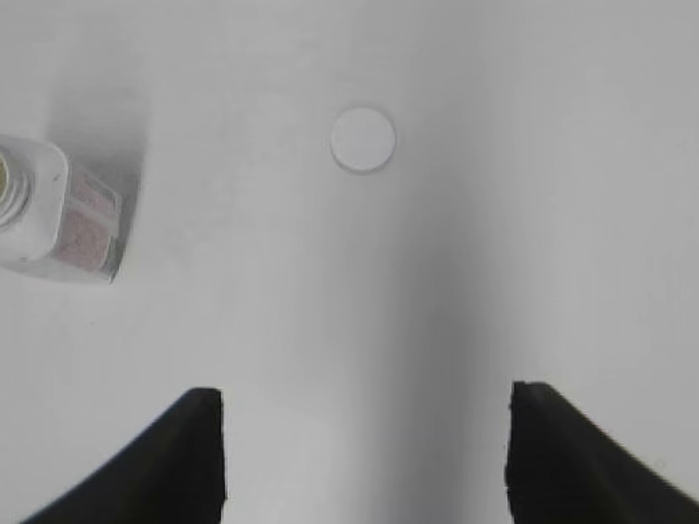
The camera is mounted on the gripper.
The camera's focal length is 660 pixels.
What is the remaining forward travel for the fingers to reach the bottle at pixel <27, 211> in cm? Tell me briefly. The approach-axis offset between the TCP and the bottle at pixel <27, 211> is 17.6 cm.
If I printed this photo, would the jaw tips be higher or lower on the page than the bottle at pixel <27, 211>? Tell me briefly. The jaw tips are lower in the photo.
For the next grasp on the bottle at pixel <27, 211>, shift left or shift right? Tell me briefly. Relative to the gripper, the bottle at pixel <27, 211> is on the left.
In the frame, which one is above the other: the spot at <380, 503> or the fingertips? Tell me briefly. The fingertips appear above the spot at <380, 503> in the frame.
